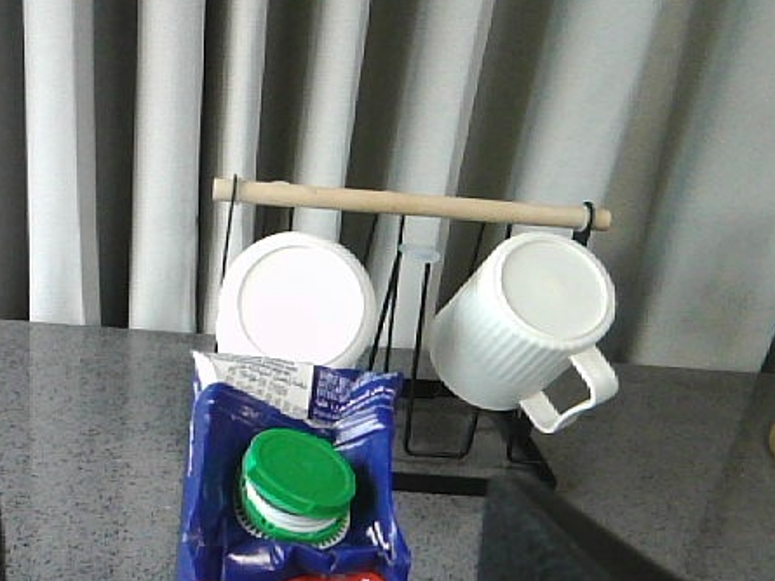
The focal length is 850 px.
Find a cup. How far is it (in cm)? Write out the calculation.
Pixel: (530, 313)
Endpoints: (479, 406), (603, 266)
Size in the image = √((603 − 479)² + (406 − 266)²) = 187 px
True size ≈ 11.2 cm
Depth = focal length × true size / size in the image = 850 × 11.2 / 187 = 50.9 cm
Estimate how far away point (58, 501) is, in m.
0.501
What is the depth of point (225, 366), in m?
0.248
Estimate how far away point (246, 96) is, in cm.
61.2
